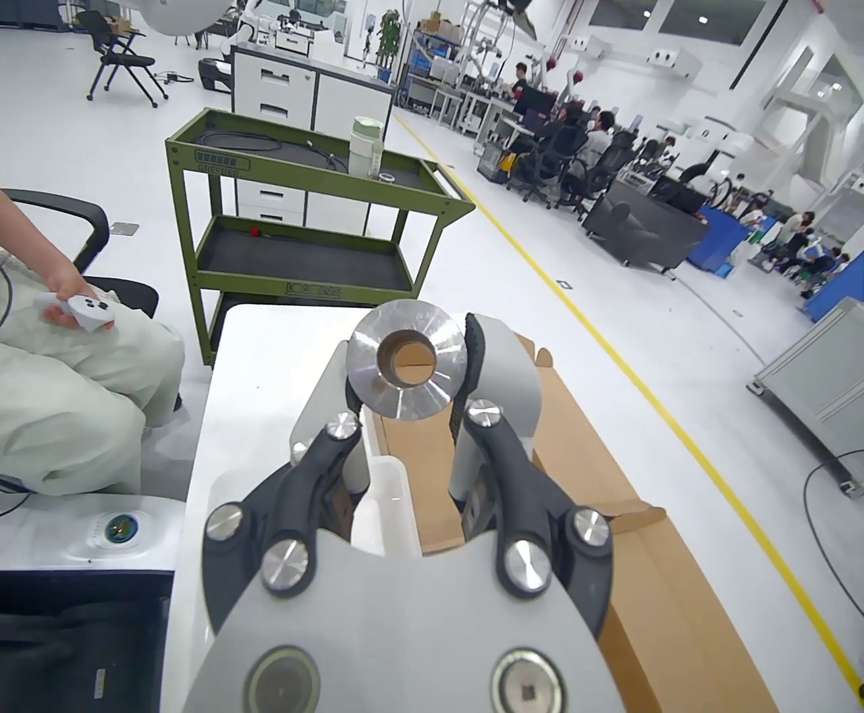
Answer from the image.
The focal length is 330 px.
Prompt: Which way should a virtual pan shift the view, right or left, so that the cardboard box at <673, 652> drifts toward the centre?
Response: right

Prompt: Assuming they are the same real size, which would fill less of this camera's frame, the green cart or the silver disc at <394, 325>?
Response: the green cart

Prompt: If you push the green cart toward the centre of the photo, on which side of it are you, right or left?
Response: left

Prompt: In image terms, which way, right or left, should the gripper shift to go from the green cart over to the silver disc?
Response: right

